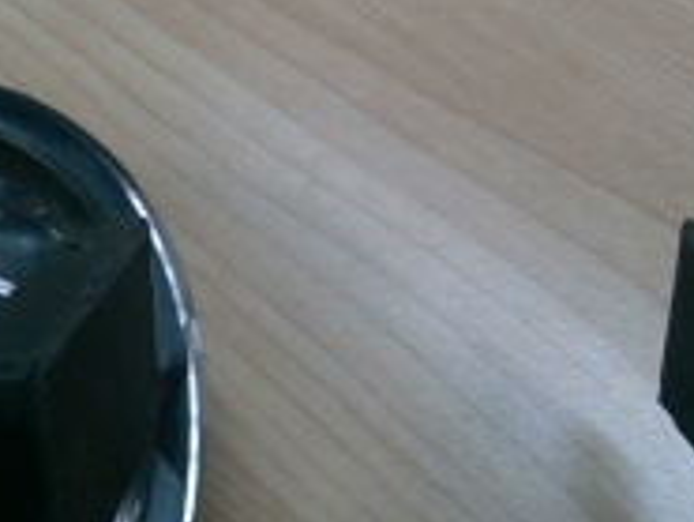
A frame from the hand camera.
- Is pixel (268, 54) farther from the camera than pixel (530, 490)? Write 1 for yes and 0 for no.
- 1
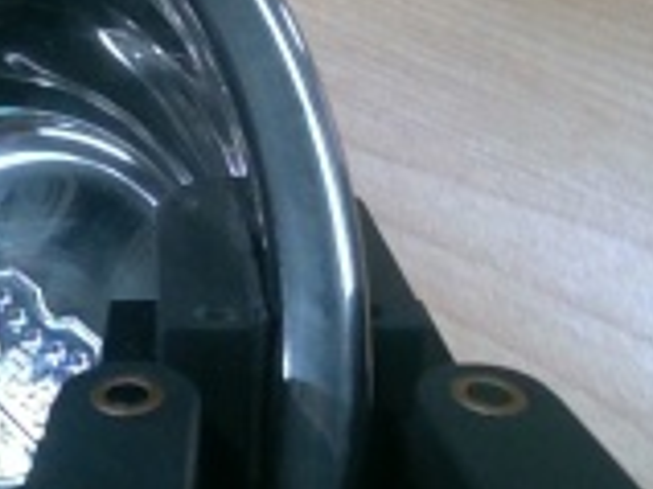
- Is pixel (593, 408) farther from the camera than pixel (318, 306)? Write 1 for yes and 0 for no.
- 1
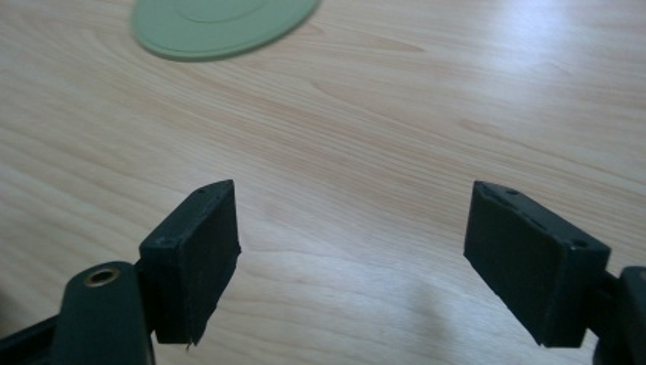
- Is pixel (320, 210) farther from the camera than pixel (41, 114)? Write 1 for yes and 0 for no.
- 0
